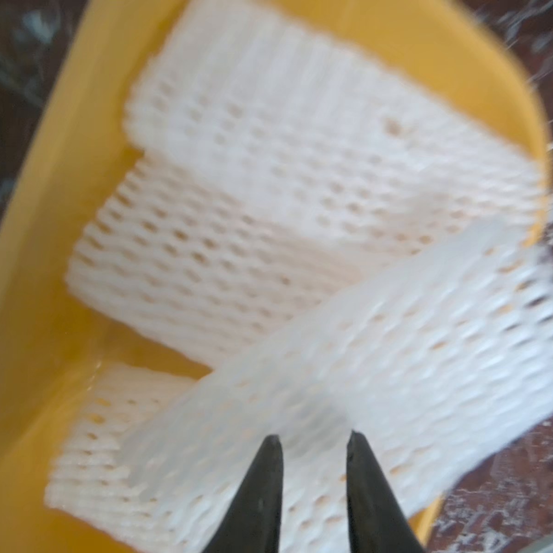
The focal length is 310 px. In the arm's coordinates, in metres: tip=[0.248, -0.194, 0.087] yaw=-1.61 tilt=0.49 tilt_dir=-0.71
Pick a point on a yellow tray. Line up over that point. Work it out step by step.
Yellow tray: pixel (458, 60)
Going straight down, the gripper lands at: (313, 449)
Error right in the picture ≈ 0.063 m
Error up in the picture ≈ 0.124 m
Picture right, in the arm's axes = (cos(yaw), sin(yaw)) = (cos(-1.61), sin(-1.61)) = (-0.039, -0.999)
Picture up, in the arm's axes = (-sin(yaw), cos(yaw)) = (0.999, -0.039)
Move = error right × picture right + error up × picture up = 0.063 × (-0.039, -0.999) + 0.124 × (0.999, -0.039) = (0.121, -0.068) m
Target = tip + move = (0.248, -0.194) + (0.121, -0.068) = (0.369, -0.262) m
Length of the move = √(0.121² + (-0.068)²) = 0.139 m
Lined up to begin with (within 0.02 m)? 0.139 ≥ 0.02, so no
